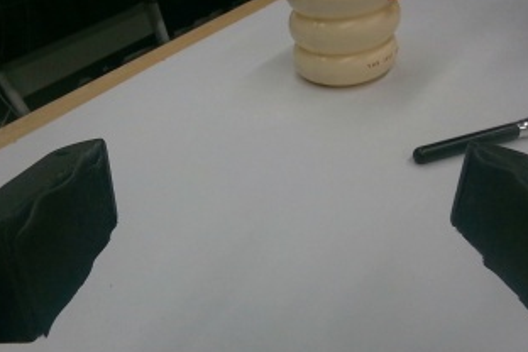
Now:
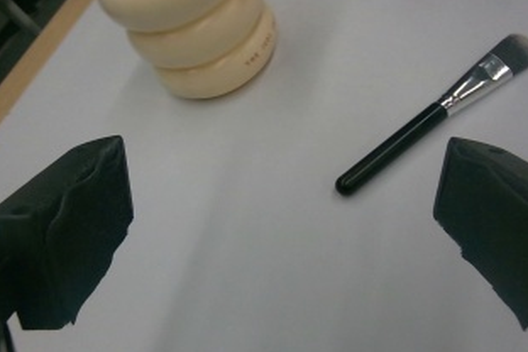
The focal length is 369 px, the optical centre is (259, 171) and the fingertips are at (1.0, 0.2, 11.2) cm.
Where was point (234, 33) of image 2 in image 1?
[367, 40]
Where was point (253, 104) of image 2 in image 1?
[360, 98]
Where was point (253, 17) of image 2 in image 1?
[384, 36]
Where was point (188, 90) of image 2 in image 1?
[314, 73]
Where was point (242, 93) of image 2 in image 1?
[354, 90]
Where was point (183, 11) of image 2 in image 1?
[340, 7]
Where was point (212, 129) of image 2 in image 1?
[322, 105]
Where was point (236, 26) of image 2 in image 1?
[370, 36]
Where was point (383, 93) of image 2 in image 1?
[470, 113]
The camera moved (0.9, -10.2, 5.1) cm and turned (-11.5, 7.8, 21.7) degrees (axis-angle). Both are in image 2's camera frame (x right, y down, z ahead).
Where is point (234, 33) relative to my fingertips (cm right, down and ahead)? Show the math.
Same point in image 1: (367, 40)
Lens distortion: small
With the camera's turn undone = (367, 40) rotated by (11.5, -7.8, -21.7) degrees = (249, -71)
Disparity in y = -71 - 33 = -104 px
Pixels from centre = -71 - 171 = -242 px
Depth = (focal length · move down - pixels from centre · move ahead) / disparity = (369 · (-10.2) - (-242) · 5.1) / (-104) = (-3763.8 - (-1234.2)) / (-104) = -2529.6 / (-104) = 24.3 cm
Right of the camera = (x - centre x) · depth / focal length = (234 - 259) · 24.3 / 369 = -1.6 cm
Down from the camera = (y - centre y) · depth / focal length = (33 - 171) · 24.3 / 369 = -9.1 cm
Offset = (right, down, depth) - fingertips = (-1.6, -9.1, 24.3) - (1.0, 0.2, 11.2) = (-2.6, -9.3, 13.1) cm
Between the fingers? no
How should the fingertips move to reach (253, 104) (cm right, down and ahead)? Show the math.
Same point in image 1: (360, 98)
Lens distortion: small
With the camera's turn undone = (360, 98) rotated by (11.5, -7.8, -21.7) degrees = (264, -4)
Disparity in y = -4 - 104 = -108 px
Pixels from centre = -4 - 171 = -175 px
Depth = (focal length · move down - pixels from centre · move ahead) / disparity = (369 · (-10.2) - (-175) · 5.1) / (-108) = (-3763.8 - (-892.5)) / (-108) = -2871.3 / (-108) = 26.6 cm
Right of the camera = (x - centre x) · depth / focal length = (253 - 259) · 26.6 / 369 = -0.4 cm
Down from the camera = (y - centre y) · depth / focal length = (104 - 171) · 26.6 / 369 = -4.8 cm
Offset = (right, down, depth) - fingertips = (-0.4, -4.8, 26.6) - (1.0, 0.2, 11.2) = (-1.4, -5.0, 15.4) cm
Between the fingers? no
